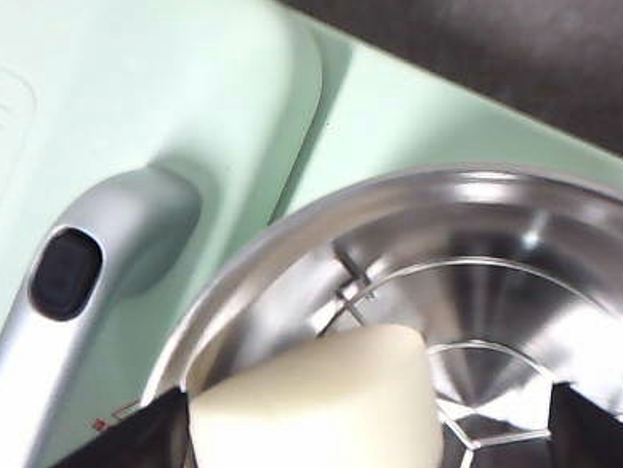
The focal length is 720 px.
Now find how far the smooth loaf-shaped bun at pixel (322, 439) is from the spot at pixel (405, 387).
=> Approximately 23 mm.
Give me the range from the camera to the smooth loaf-shaped bun at pixel (322, 439).
=> Roughly 152 mm from the viewpoint.
Of the spot at pixel (112, 55) and the spot at pixel (423, 24), which sits deeper in the scene?
=> The spot at pixel (423, 24) lies farther out.
